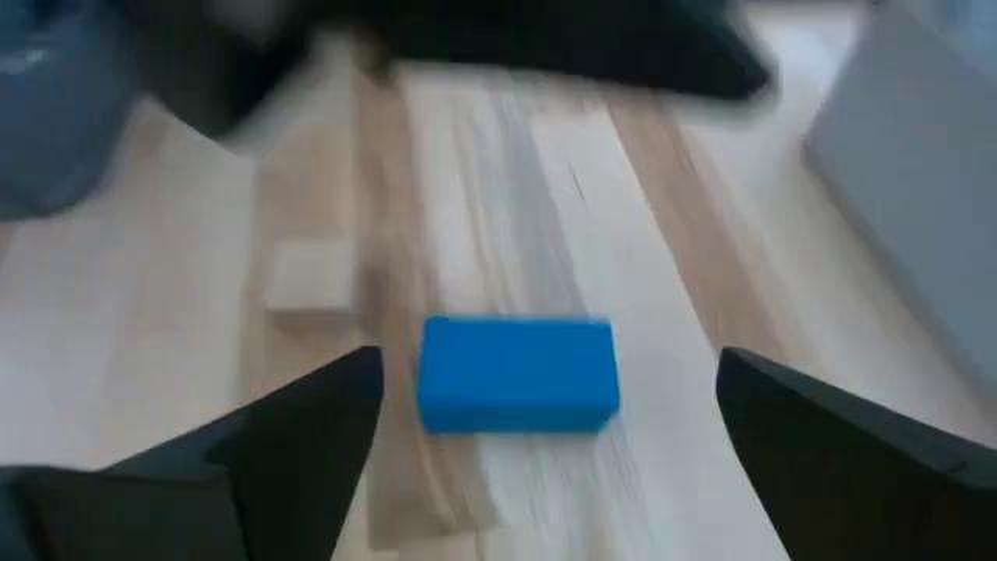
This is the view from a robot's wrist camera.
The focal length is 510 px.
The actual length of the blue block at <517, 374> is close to 5.9 centimeters.
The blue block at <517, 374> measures 3.8 centimeters across.
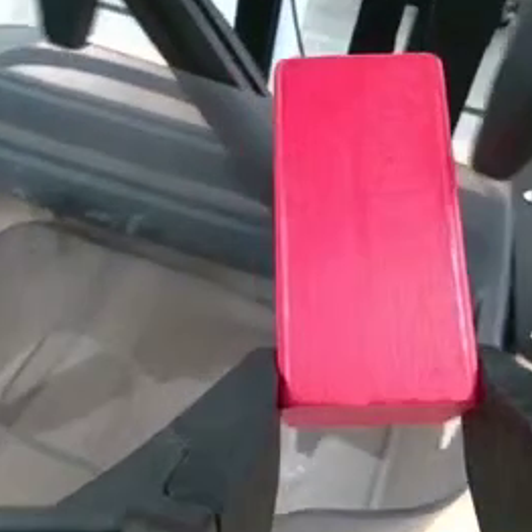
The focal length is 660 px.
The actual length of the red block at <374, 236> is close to 6.0 centimeters.
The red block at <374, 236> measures 2.8 centimeters across.
